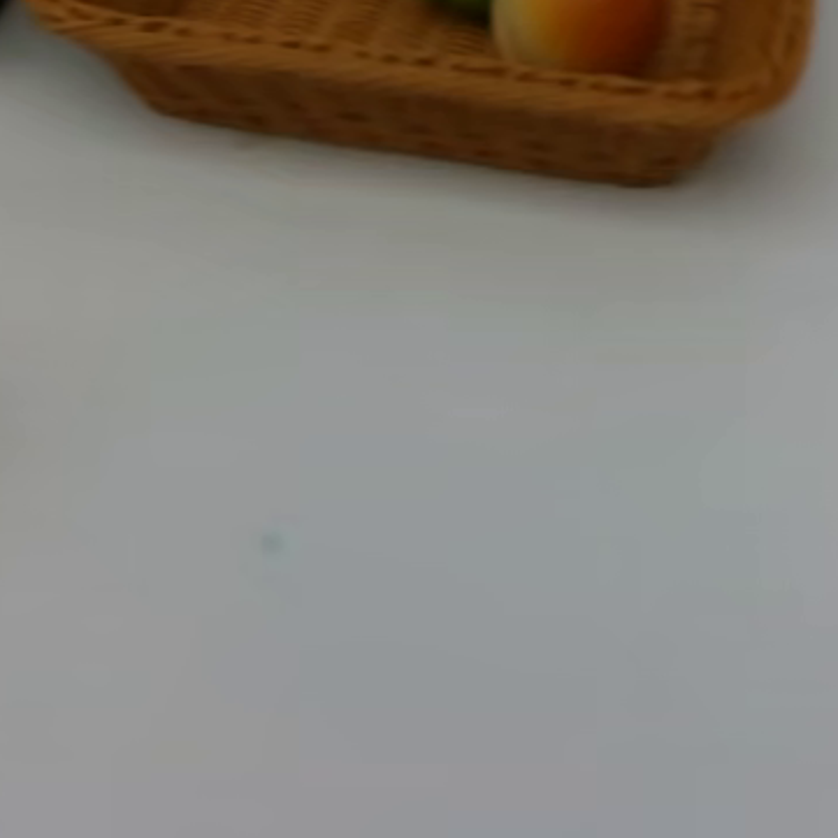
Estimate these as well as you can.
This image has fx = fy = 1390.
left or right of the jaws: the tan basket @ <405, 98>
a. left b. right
a.
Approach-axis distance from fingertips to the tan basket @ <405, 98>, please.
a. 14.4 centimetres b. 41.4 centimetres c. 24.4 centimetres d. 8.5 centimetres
b.
